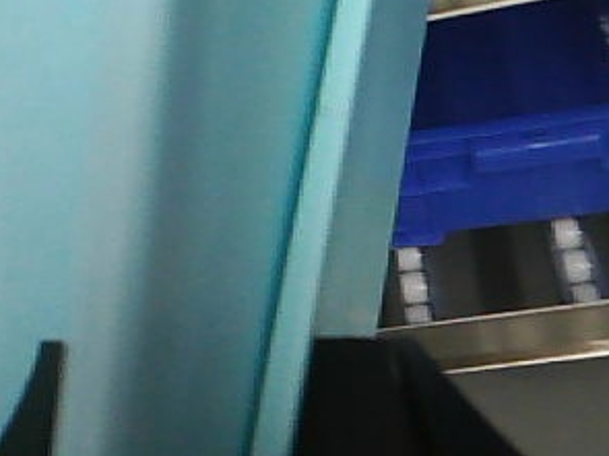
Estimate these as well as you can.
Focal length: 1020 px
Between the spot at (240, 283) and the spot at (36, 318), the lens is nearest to the spot at (240, 283).
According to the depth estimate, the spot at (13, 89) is 0.156 metres from the camera.
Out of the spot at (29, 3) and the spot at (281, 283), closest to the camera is the spot at (281, 283).
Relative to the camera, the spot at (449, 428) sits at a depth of 0.095 metres.
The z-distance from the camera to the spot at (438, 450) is 0.092 metres.
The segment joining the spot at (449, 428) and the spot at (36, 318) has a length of 0.084 metres.
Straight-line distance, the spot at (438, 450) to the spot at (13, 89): 0.095 metres.
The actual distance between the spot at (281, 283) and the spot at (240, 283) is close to 0.008 metres.
